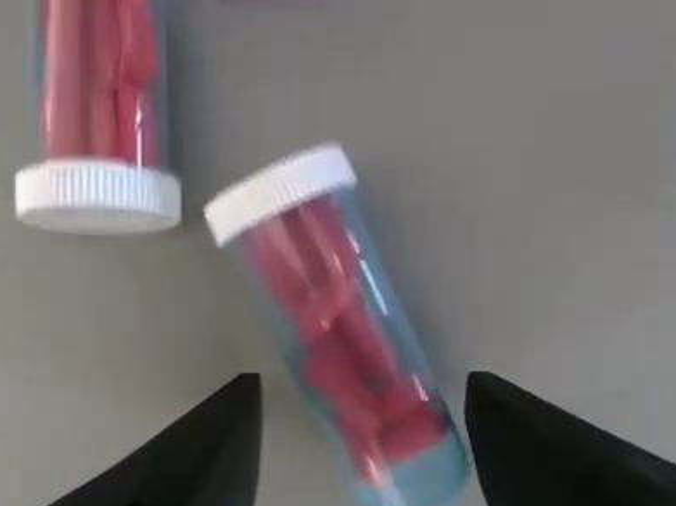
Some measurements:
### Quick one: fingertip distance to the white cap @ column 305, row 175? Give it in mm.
about 46 millimeters

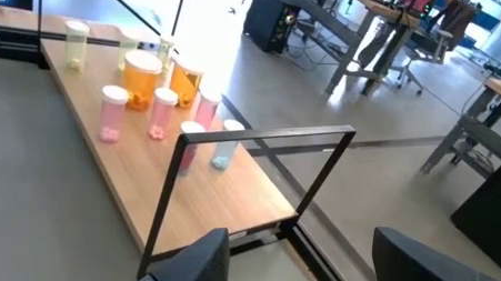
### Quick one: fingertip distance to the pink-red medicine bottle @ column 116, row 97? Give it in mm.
about 343 millimeters

